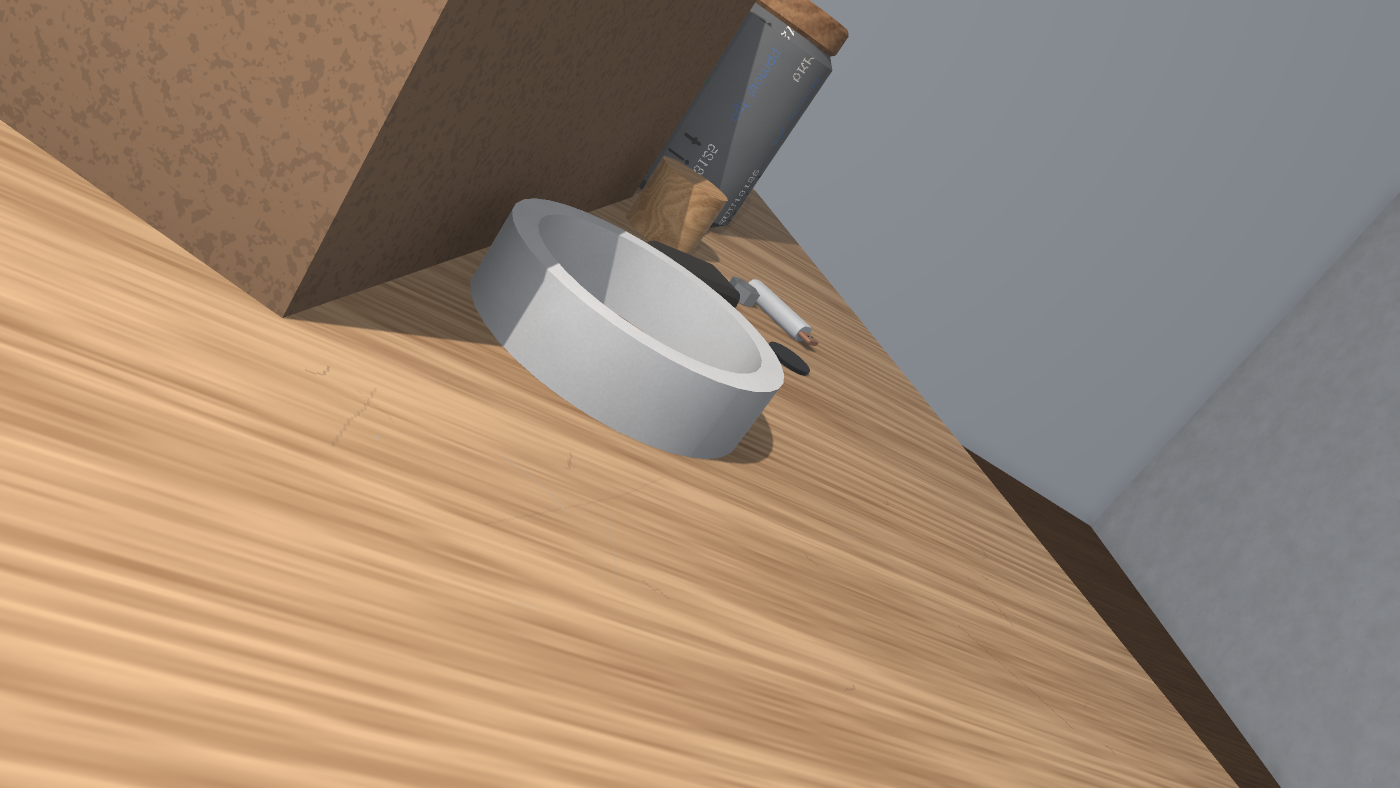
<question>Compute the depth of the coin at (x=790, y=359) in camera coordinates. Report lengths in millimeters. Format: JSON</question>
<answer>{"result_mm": 406}</answer>
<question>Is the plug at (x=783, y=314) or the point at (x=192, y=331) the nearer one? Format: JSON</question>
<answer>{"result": "point at (x=192, y=331)"}</answer>
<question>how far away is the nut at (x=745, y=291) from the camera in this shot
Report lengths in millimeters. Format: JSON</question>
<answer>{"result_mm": 440}</answer>
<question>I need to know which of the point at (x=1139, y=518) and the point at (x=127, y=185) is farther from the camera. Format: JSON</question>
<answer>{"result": "point at (x=1139, y=518)"}</answer>
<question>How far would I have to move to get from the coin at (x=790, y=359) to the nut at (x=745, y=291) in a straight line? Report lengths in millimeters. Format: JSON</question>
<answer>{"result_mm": 49}</answer>
